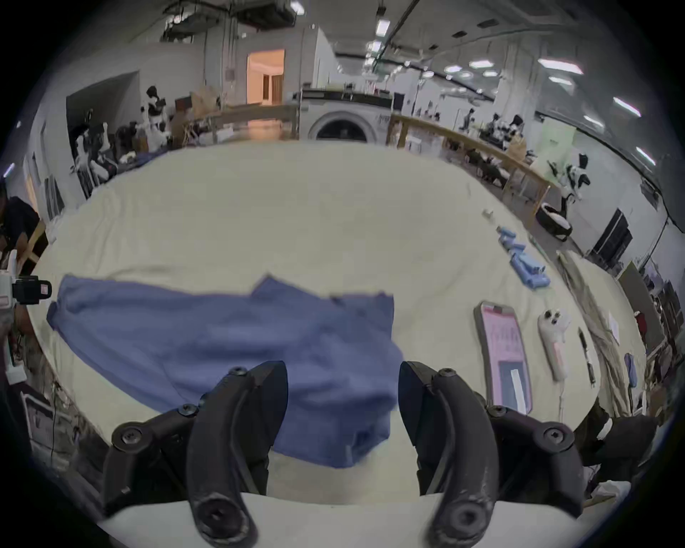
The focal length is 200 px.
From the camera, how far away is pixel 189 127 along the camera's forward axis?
8.520ft

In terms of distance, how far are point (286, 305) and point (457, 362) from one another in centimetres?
20.3

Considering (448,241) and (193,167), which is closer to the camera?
(448,241)

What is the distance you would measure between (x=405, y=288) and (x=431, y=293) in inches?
1.52

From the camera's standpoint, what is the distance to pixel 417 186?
50.3 cm

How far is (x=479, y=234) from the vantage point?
39.0 centimetres

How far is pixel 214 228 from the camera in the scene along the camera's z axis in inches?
11.86

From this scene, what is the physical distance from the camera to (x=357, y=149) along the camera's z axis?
705 mm

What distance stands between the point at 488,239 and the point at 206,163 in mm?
895

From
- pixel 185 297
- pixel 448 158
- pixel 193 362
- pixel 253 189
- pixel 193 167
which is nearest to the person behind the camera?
pixel 193 362

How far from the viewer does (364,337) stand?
7.56 inches

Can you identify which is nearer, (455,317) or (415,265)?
(455,317)

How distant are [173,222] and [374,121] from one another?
1.270m

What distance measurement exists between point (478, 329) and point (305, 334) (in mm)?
221

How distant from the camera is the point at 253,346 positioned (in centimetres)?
17.4

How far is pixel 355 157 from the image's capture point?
0.624 m

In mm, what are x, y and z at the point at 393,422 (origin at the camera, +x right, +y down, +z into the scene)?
(47, 136, 150)

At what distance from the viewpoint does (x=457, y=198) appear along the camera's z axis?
50.8 centimetres

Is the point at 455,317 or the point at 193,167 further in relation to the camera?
the point at 193,167

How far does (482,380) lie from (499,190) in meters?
4.158

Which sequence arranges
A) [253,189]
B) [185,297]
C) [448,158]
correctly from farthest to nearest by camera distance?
[448,158] > [253,189] > [185,297]

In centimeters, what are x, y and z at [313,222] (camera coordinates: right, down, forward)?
(-4.9, -8.7, 33.3)

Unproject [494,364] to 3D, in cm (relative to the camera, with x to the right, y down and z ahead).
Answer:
(18.4, 11.0, 18.5)
